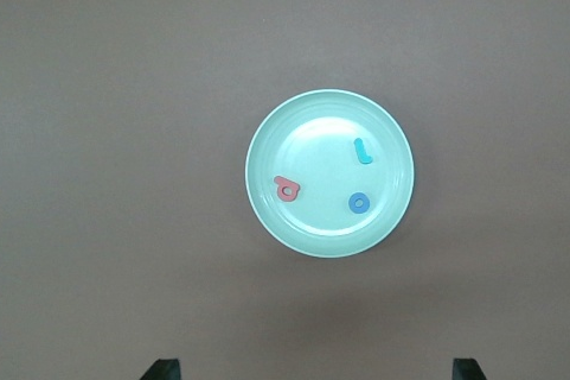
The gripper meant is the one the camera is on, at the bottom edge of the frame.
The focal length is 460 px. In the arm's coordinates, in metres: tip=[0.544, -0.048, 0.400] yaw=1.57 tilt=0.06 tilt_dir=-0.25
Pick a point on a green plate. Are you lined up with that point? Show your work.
Green plate: at (328, 159)
Going straight down, the gripper lands at: (343, 199)
Gap right in the image ≈ -0.018 m
Gap up in the image ≈ 0.049 m
Image right, in the arm's axes = (cos(yaw), sin(yaw)) = (cos(1.57), sin(1.57)) = (0.001, 1.000)
Image up, in the arm's axes = (-sin(yaw), cos(yaw)) = (-1.000, 0.001)
Move = gap right × image right + gap up × image up = -0.018 × (0.001, 1.000) + 0.049 × (-1.000, 0.001) = (-0.049, -0.018) m
New position = tip + move = (0.544, -0.048) + (-0.049, -0.018) = (0.495, -0.066) m
Distance to move = √((-0.049)² + (-0.018)²) = 0.052 m
Lined up (within 0.02 m)? 0.052 ≥ 0.02, so no
